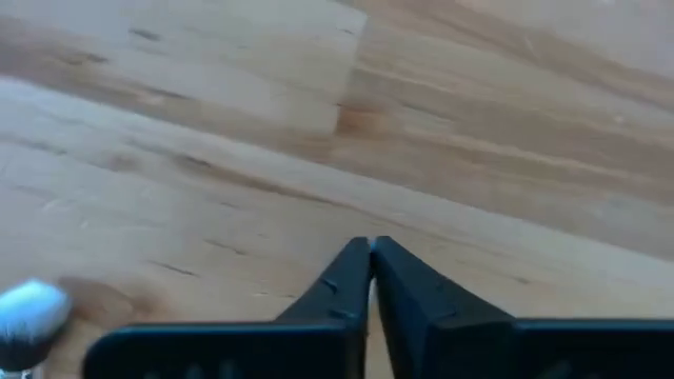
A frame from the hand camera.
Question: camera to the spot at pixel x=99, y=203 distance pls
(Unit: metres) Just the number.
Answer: 0.097

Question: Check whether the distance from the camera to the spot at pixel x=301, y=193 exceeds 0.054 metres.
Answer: yes

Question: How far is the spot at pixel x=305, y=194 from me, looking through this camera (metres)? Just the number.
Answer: 0.097

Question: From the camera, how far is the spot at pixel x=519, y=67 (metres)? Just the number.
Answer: 0.090

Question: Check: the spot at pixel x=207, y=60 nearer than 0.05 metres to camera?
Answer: no

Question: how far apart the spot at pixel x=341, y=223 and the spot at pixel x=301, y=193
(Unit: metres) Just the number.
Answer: 0.014

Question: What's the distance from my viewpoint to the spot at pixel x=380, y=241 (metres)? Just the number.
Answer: 0.099

